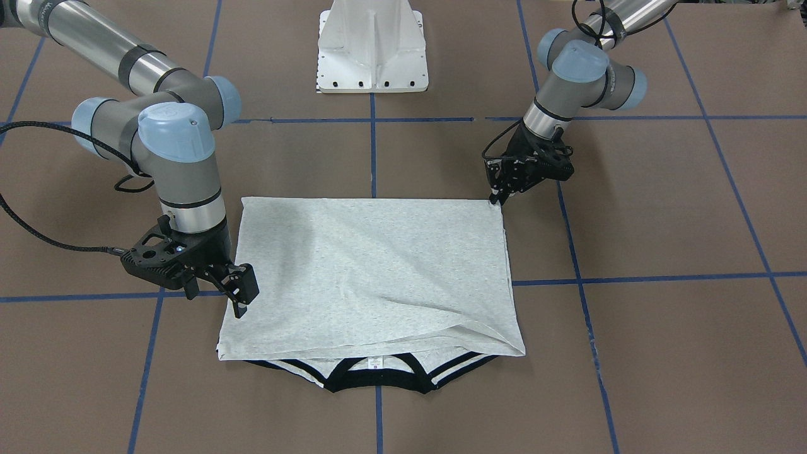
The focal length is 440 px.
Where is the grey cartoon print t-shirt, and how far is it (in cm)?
(354, 294), 80.9 cm
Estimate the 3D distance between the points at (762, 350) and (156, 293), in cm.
113.6
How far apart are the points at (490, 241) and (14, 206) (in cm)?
96.0
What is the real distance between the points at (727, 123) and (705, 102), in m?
0.07
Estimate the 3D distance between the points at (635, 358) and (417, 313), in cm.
41.1
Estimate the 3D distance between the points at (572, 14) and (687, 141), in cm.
46.6
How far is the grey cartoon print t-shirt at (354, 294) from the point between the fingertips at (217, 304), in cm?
23.5
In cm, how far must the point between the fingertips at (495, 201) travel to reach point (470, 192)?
5.7
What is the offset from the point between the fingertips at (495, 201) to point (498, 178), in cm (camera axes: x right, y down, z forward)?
-0.5, -4.2, -5.6
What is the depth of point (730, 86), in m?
1.09
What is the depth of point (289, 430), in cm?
72.4
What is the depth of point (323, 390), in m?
0.75
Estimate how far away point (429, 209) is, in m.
0.89
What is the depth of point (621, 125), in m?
1.02
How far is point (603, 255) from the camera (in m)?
0.88
